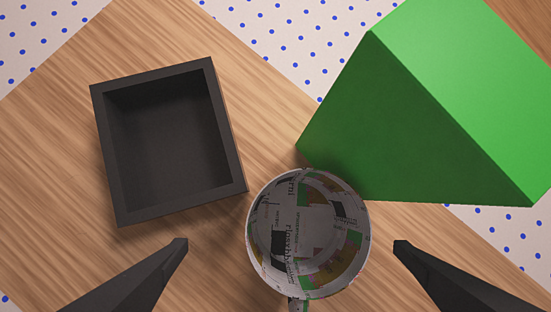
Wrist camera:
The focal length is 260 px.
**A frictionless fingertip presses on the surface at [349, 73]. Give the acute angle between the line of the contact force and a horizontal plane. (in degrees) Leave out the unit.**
0

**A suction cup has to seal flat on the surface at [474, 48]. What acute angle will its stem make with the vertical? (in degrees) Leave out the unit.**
0

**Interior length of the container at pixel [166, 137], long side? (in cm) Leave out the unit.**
10.0

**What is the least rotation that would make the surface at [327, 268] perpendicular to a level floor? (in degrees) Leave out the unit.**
4

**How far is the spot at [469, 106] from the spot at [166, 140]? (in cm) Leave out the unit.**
22.4

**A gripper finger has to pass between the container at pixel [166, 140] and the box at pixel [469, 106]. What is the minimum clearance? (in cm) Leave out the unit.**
5.3

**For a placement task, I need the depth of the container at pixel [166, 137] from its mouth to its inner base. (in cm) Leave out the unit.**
3.1

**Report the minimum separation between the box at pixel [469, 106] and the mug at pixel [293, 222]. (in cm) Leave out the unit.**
0.5

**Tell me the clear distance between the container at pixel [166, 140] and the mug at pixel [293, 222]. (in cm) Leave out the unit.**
0.9

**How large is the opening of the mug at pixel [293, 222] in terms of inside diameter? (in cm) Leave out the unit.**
8.0

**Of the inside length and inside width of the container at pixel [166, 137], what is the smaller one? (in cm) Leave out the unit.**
8.3

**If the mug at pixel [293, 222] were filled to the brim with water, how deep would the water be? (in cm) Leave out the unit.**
7.2

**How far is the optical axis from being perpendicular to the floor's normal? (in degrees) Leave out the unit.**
81

